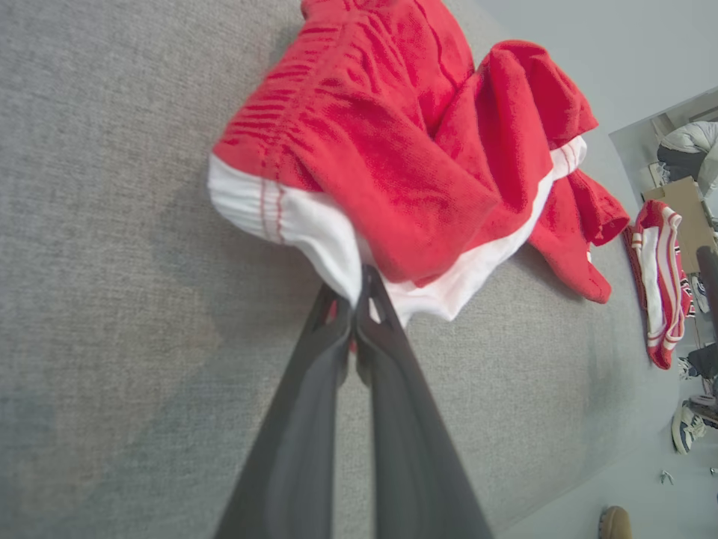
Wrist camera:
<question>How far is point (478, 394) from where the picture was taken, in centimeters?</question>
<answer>Point (478, 394) sits about 20.8 centimeters away.</answer>
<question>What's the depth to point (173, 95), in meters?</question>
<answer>0.125 meters or so.</answer>
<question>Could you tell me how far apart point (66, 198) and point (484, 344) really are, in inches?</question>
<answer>Best guess: 8.1 inches.</answer>
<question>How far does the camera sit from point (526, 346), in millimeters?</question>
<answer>246 millimeters or so.</answer>
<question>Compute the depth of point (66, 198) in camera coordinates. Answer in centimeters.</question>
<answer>10.0 centimeters.</answer>
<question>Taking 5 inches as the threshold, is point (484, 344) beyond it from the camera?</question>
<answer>Yes</answer>
